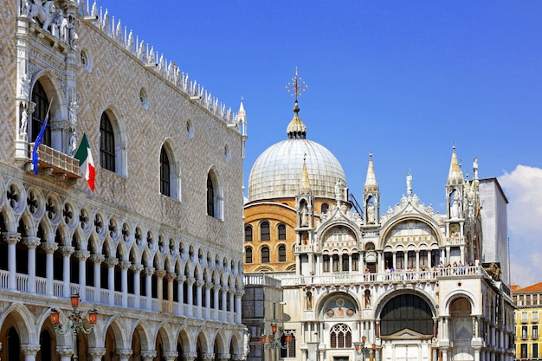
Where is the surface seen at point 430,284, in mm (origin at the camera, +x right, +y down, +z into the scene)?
(8517, 5539, 52875)

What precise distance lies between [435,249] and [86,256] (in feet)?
90.1

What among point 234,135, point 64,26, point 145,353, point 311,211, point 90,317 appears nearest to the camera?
point 90,317

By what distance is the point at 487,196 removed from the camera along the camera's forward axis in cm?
7381

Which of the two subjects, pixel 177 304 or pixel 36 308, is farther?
pixel 177 304

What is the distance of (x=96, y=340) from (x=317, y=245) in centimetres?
2565

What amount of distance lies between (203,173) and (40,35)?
1495 cm

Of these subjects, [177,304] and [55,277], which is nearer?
[55,277]

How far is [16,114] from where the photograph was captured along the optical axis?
91.1ft

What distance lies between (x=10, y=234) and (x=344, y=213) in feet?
102

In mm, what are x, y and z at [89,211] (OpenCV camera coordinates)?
(-5853, 1006, 32000)

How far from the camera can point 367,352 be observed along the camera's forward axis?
53.3m

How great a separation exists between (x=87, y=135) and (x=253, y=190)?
36.4 metres

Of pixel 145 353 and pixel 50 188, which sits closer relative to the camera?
pixel 50 188

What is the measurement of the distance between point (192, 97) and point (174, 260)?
24.1 feet

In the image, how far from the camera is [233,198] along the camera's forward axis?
47062 mm

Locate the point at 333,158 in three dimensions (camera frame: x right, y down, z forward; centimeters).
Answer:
(438, -151, 6912)

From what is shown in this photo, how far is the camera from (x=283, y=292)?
55219 mm

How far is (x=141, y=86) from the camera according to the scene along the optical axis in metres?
37.1

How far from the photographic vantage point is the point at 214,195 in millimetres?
45375

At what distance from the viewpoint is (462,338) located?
52688 mm

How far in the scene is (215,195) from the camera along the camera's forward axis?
149 ft

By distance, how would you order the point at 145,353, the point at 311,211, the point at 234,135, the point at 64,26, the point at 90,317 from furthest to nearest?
1. the point at 311,211
2. the point at 234,135
3. the point at 145,353
4. the point at 64,26
5. the point at 90,317
